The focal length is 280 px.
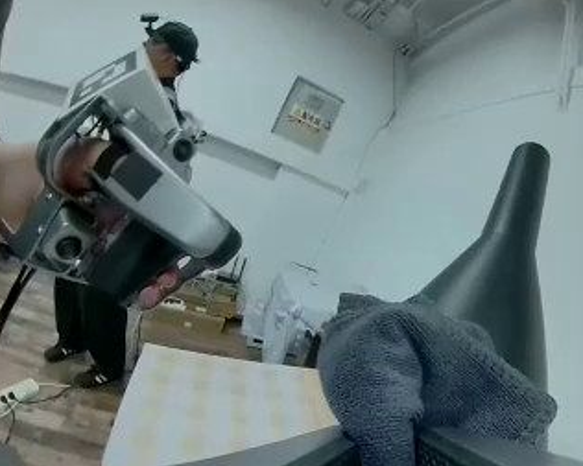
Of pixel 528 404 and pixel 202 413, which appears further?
pixel 202 413

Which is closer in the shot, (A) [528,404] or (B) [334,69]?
(A) [528,404]

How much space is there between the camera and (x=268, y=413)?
18.28 inches

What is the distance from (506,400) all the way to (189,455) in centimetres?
43.3

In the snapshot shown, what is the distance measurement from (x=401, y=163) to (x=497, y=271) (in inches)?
83.49

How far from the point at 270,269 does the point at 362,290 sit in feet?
3.46

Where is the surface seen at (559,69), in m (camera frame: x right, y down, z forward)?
(1.169, -0.887, 0.867)

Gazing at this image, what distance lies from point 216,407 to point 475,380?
1.621 feet

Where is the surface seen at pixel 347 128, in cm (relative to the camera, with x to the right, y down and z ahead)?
(49.0, -101.4, 262.7)

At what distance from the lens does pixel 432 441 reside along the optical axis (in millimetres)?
66

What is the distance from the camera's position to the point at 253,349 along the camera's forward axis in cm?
222.4

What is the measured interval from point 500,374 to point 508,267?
0.308 feet

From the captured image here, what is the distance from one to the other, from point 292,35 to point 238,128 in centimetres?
96.8

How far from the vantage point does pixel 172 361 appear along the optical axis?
548mm

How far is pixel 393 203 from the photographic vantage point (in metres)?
1.95

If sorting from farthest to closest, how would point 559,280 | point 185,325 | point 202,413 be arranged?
point 185,325
point 559,280
point 202,413

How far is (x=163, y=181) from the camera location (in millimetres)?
149

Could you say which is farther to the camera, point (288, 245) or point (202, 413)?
point (288, 245)

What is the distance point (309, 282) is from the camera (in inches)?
69.62

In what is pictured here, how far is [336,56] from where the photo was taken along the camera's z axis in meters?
2.51

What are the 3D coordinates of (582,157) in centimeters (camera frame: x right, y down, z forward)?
(107.0, -36.7, 70.1)

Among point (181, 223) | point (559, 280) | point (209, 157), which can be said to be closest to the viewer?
point (181, 223)

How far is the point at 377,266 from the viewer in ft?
6.10
